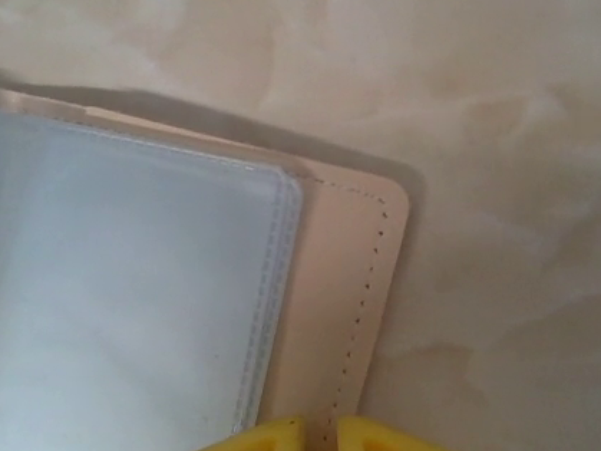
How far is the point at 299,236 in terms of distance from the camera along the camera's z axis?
0.097m

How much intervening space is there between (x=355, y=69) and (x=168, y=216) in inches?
1.63

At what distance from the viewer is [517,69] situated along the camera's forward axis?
3.47 inches

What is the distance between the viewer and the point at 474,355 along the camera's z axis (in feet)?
0.290

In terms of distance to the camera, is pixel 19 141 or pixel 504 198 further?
pixel 19 141

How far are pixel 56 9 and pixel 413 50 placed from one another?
7.1cm

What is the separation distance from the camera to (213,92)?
10.2cm

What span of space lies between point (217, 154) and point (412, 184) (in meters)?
0.035

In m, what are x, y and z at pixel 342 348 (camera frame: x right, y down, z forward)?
(0.007, 0.020, 0.094)

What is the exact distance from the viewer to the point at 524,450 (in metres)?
0.086

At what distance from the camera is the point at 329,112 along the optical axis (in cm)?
9.6

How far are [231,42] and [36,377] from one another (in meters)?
0.072

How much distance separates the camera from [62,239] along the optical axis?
0.107 metres

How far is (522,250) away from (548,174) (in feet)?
0.041

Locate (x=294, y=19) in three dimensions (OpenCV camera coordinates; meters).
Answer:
(-0.001, -0.036, 0.099)

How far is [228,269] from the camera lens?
9.9cm

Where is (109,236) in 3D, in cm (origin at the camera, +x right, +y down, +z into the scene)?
(-3.5, 0.2, 10.4)

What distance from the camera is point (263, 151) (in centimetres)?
9.9

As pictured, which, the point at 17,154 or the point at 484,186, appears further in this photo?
the point at 17,154

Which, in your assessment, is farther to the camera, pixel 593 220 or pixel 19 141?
pixel 19 141

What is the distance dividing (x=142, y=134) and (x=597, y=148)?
0.254 feet
